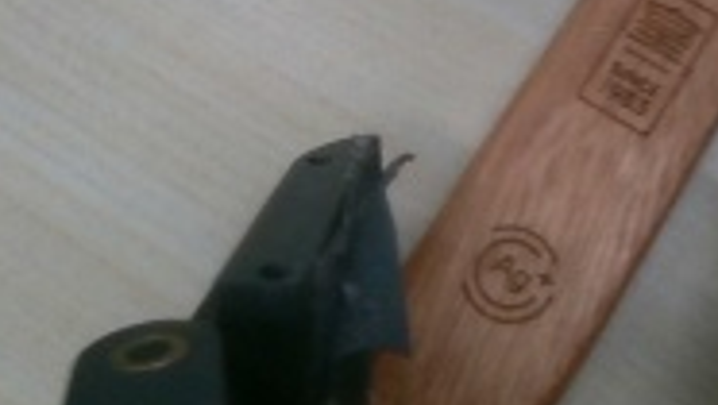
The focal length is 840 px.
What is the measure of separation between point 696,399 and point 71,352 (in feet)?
0.277

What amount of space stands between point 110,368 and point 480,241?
0.196 feet

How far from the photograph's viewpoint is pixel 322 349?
7.2 cm

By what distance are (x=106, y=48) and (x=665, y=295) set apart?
8.9cm

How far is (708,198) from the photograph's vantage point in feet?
0.373

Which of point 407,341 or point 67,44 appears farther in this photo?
point 67,44

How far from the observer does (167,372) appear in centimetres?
6.5

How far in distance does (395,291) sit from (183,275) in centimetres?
3.4

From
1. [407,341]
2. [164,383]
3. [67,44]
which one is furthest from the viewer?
[67,44]

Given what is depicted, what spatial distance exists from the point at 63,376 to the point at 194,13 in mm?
54

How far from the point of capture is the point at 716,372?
0.109 metres

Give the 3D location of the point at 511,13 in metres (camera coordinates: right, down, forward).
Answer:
(0.023, -0.028, 0.123)

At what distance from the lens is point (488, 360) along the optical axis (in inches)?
4.36

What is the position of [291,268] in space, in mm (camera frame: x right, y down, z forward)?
(-5, 5, 71)

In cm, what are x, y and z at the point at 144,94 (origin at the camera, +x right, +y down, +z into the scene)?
(-3.1, -1.6, 12.9)

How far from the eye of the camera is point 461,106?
0.122m

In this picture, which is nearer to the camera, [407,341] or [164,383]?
[164,383]

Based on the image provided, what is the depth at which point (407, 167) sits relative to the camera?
0.396 ft

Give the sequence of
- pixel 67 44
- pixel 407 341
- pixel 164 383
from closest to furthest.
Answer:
pixel 164 383 < pixel 407 341 < pixel 67 44

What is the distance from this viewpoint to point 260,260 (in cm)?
7.3

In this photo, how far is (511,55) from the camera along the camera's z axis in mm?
122

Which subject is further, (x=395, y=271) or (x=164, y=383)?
(x=395, y=271)

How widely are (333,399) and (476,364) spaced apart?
39 millimetres
